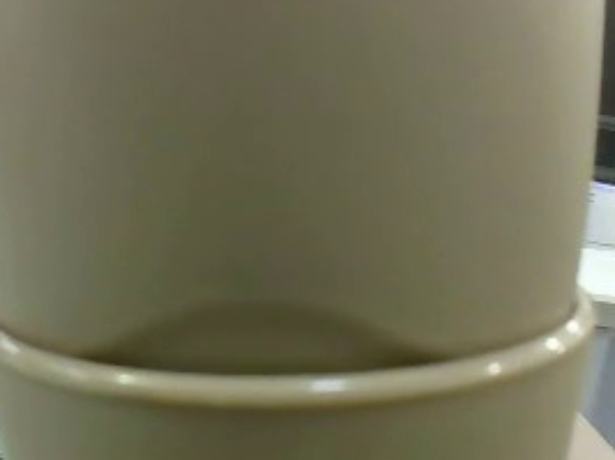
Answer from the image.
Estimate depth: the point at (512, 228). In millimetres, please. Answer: 75
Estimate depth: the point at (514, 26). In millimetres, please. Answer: 71
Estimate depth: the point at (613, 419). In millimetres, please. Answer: 3610
